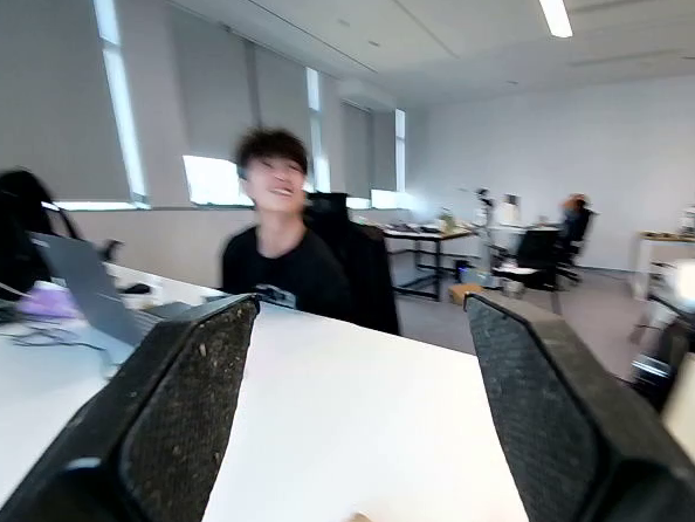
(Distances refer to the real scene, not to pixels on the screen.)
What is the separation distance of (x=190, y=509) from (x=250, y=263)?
93.5 centimetres

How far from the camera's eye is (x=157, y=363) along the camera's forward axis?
0.061 metres

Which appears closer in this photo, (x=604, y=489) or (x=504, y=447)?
(x=604, y=489)

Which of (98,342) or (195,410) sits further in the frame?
(98,342)

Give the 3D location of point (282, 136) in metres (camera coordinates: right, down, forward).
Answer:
(-0.152, -0.291, 0.847)

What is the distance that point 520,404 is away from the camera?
0.069 metres

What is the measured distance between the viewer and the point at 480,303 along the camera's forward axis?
8.9cm

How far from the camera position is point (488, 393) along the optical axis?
8.4 cm

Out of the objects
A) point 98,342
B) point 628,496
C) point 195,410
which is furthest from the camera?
point 98,342

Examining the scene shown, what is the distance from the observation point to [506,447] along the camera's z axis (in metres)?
0.076

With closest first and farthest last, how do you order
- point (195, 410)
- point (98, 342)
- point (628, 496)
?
point (628, 496) < point (195, 410) < point (98, 342)

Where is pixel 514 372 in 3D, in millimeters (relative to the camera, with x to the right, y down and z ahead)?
(34, 23, 72)

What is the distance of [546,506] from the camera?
6.0 cm

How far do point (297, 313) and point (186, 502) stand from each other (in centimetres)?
91.4

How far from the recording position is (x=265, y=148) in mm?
831

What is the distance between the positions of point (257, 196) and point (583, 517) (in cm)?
86.6

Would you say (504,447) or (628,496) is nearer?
(628,496)

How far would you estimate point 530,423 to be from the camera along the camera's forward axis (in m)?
0.065

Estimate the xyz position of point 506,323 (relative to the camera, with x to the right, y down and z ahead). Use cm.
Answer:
(3.4, 1.4, 7.5)

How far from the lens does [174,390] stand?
0.060m

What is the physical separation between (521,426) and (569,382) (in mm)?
18

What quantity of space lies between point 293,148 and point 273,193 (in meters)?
0.118

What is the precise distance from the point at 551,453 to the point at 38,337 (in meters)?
1.022
